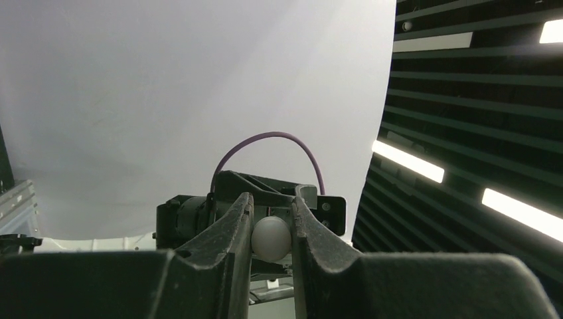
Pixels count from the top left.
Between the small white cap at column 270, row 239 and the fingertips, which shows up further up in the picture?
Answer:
the fingertips
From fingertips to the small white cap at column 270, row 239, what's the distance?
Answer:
32 mm
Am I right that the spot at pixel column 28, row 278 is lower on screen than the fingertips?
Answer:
yes
